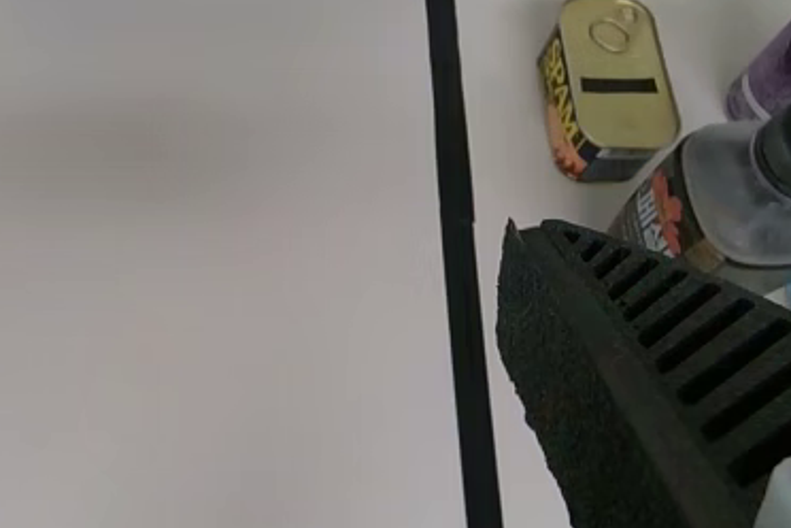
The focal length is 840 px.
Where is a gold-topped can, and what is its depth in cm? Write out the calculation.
Position in the image: (604, 77)
Endpoints: (544, 96), (666, 78)
Apparent size = sqrt((666 - 544)**2 + (96 - 78)**2) = 123 px
Physical size ~ 6.6 cm
Depth = focal length * physical size / apparent size = 840 * 6.6 / 123 = 45.1 cm
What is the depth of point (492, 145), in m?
0.495
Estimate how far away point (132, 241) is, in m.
0.467
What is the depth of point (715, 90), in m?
0.512
